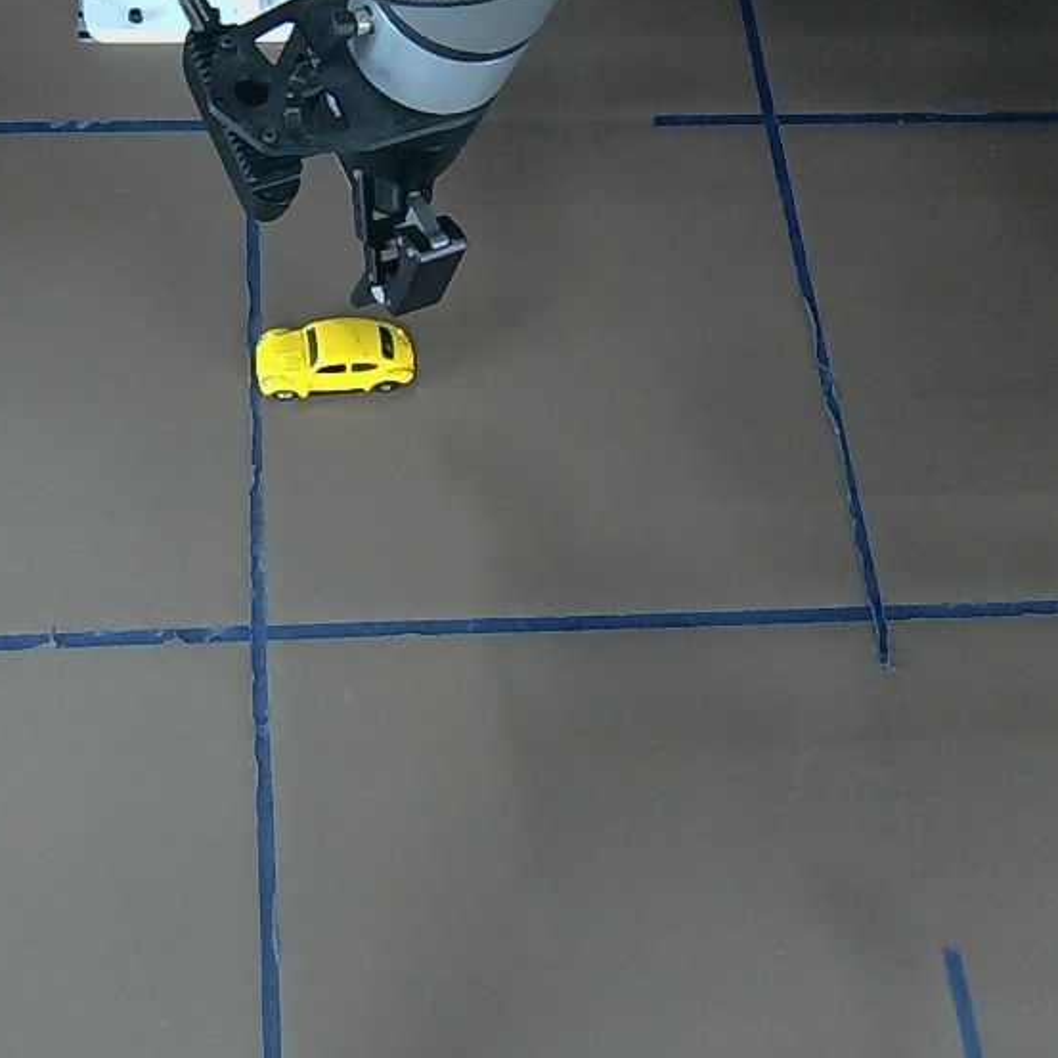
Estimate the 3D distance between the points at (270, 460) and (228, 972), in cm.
32.2
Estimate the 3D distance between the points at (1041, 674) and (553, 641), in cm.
31.5
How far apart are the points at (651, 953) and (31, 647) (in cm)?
41.4
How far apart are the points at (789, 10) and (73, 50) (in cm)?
57.2
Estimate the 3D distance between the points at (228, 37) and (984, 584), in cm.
62.4
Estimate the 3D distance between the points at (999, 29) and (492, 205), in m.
0.46
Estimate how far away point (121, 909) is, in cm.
76.5
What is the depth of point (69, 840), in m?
0.78
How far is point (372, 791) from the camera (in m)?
0.79
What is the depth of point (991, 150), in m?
1.02
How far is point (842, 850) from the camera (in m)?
0.79
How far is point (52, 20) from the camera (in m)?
1.02
